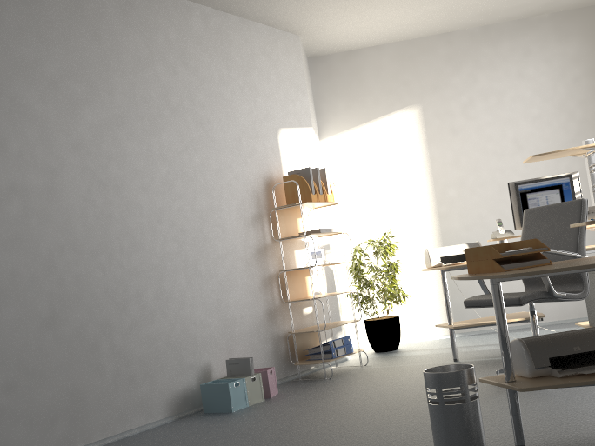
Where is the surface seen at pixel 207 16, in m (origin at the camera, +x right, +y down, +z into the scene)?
(-0.70, -1.60, 6.01)

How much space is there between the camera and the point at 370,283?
7.20 metres

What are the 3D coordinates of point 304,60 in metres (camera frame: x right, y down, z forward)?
(0.07, -1.55, 7.46)

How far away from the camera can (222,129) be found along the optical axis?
5.95 m

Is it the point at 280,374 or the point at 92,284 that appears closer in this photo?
the point at 92,284

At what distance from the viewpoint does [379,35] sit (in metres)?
7.53

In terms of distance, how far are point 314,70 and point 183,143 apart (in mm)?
2759

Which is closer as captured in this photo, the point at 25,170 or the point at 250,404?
the point at 25,170

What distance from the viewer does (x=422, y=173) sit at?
305 inches

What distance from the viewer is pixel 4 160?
4227 mm

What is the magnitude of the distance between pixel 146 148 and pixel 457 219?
3.63 m

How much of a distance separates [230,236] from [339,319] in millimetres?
1647

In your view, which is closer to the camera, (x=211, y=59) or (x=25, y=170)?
(x=25, y=170)

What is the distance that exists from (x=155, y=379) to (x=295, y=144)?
8.81 feet

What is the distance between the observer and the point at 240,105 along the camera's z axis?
620cm

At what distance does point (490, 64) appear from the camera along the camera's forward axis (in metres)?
7.74

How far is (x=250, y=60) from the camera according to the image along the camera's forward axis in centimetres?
642

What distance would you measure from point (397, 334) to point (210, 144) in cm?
263

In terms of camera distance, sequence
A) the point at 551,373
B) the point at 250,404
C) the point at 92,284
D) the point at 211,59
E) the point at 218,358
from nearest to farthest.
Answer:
the point at 551,373 < the point at 92,284 < the point at 250,404 < the point at 218,358 < the point at 211,59

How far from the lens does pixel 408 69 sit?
7.82 m

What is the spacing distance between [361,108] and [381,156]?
0.53 metres

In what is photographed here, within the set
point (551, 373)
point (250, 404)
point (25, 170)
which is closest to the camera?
point (551, 373)

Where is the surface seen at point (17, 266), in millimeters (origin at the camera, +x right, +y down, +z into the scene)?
(-1546, 240, 4186)
